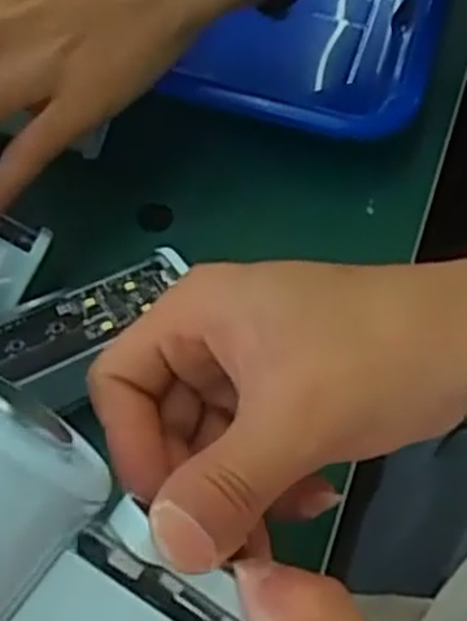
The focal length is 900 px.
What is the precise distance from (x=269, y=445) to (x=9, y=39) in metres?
0.168

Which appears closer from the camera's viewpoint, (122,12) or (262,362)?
(262,362)

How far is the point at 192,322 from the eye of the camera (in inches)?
9.12

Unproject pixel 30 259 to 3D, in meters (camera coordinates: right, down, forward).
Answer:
(-0.072, -0.018, 0.319)

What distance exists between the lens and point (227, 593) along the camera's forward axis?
0.215 metres

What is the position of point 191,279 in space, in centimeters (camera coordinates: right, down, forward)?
(-1.1, -0.8, 24.2)

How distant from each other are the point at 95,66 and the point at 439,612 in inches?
9.36

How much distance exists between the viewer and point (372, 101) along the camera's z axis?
0.391 metres

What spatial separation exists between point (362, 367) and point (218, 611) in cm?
6.8

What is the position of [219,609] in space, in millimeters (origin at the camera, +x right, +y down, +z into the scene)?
(-3, 72, 215)

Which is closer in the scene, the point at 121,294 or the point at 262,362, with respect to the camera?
the point at 262,362

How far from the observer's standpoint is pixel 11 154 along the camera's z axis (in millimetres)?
301

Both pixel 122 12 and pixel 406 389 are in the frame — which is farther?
pixel 122 12

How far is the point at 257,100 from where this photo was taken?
37.8 cm

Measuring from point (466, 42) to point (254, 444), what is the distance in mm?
305

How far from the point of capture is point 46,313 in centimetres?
30.2

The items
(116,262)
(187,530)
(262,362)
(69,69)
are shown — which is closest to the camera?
(187,530)

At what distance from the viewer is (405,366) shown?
0.222m

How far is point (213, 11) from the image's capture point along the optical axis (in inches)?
13.17

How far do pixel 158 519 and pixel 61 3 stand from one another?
7.41 inches

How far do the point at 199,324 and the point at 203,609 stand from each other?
70mm

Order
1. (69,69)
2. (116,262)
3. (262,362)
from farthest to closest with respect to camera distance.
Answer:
(116,262)
(69,69)
(262,362)

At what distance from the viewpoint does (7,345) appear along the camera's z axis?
0.290 meters
